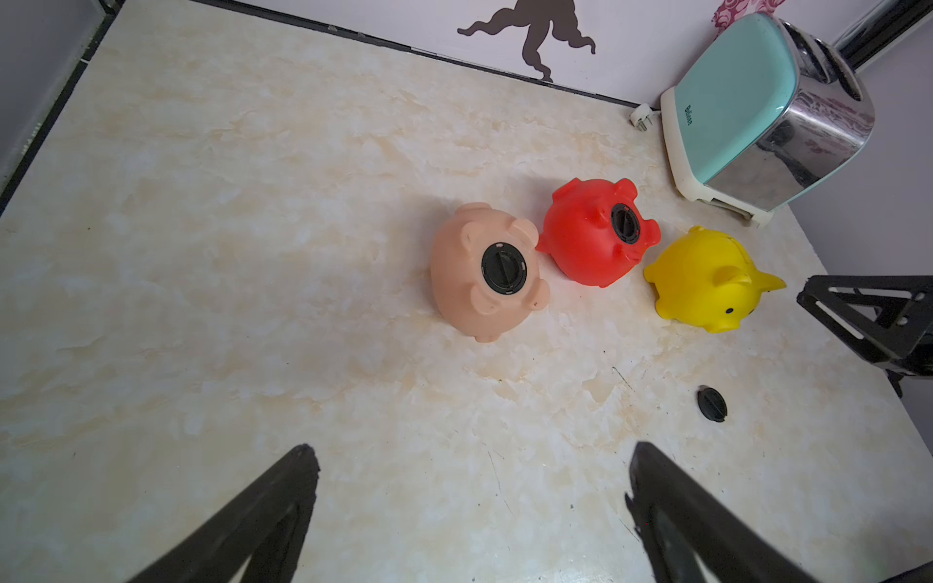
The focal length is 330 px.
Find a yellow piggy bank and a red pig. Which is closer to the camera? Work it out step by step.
Yellow piggy bank: at (707, 280), depth ~ 37.1 cm
Red pig: at (597, 237), depth ~ 33.7 cm
Comparison: 33.7 < 37.1
Answer: red pig
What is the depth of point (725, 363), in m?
0.438
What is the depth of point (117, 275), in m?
0.279
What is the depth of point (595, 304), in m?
0.415
